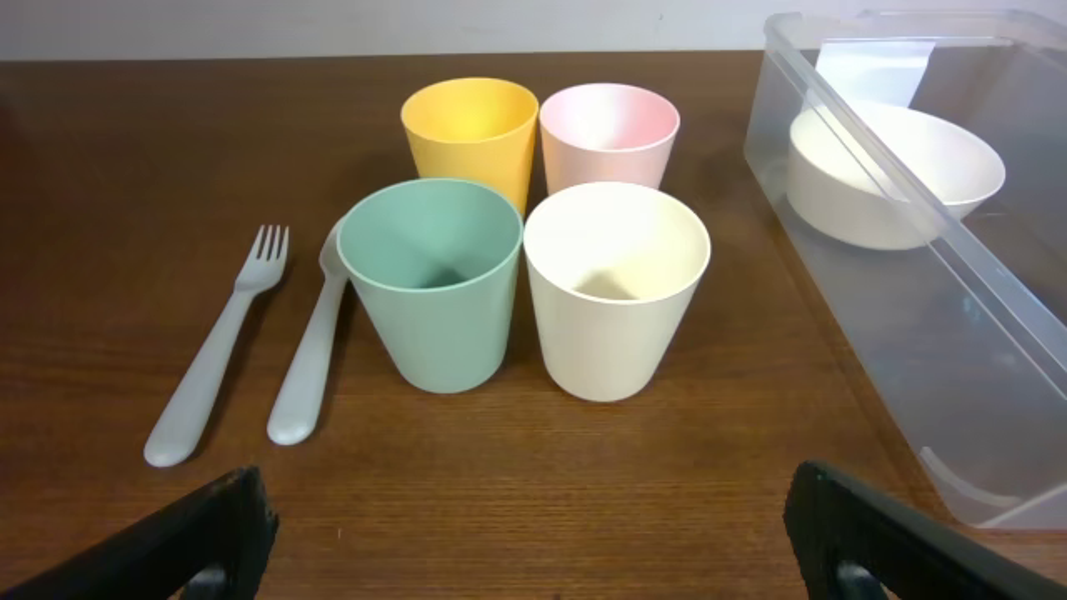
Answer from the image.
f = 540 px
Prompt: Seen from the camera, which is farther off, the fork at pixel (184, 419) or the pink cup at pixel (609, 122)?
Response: The pink cup

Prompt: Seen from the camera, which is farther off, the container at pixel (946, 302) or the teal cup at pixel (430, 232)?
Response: The teal cup

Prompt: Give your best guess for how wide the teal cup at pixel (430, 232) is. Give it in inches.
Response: ~2.6 inches

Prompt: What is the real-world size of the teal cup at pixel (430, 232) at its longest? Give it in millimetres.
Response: ~99 millimetres

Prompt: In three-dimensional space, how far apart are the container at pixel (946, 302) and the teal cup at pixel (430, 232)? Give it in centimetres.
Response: ~22.4 centimetres

